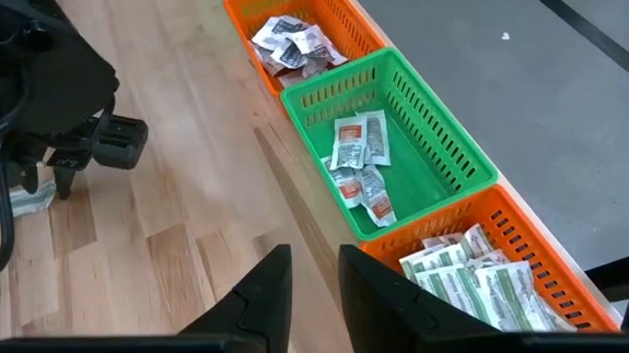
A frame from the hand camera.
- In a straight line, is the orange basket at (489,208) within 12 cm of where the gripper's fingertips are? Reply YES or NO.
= NO.
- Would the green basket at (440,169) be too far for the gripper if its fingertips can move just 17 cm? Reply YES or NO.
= YES.
